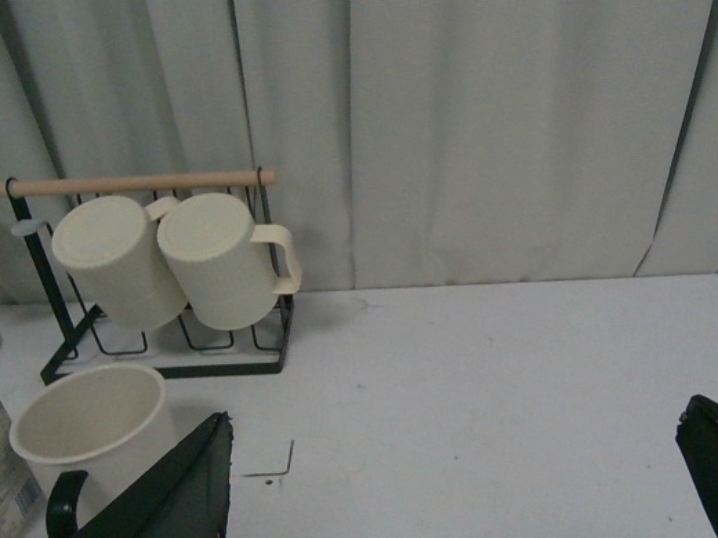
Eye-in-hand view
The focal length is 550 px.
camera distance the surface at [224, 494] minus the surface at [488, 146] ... -446 mm
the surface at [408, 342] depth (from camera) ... 559 mm
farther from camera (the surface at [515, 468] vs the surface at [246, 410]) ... the surface at [246, 410]
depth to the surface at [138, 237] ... 439 mm
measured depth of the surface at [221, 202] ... 457 mm
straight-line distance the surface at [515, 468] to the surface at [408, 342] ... 183 mm
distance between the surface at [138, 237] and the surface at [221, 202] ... 70 mm
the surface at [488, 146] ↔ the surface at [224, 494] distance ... 497 mm
